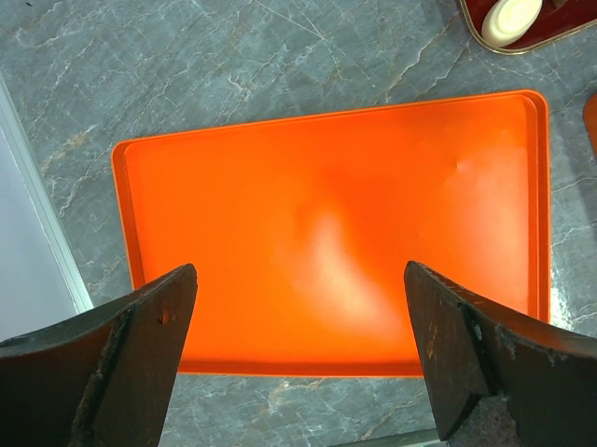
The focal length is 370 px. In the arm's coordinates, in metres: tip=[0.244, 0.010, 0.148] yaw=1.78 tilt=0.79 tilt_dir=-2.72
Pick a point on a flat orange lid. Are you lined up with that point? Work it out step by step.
Flat orange lid: at (326, 233)
Going straight down, the gripper lands at: (339, 228)
Gap right in the picture ≈ -0.010 m
Gap up in the picture ≈ -0.003 m
Picture right, in the arm's axes = (cos(yaw), sin(yaw)) = (cos(1.78), sin(1.78)) = (-0.208, 0.978)
Picture up, in the arm's axes = (-sin(yaw), cos(yaw)) = (-0.978, -0.208)
Move = gap right × picture right + gap up × picture up = -0.010 × (-0.208, 0.978) + (-0.003) × (-0.978, -0.208) = (0.005, -0.009) m
Goal = tip + move = (0.244, 0.010) + (0.005, -0.009) = (0.249, 0.001) m
Length of the move = √(0.005² + (-0.009)²) = 0.010 m
Lined up (within 0.02 m)? 0.010 < 0.02, so yes
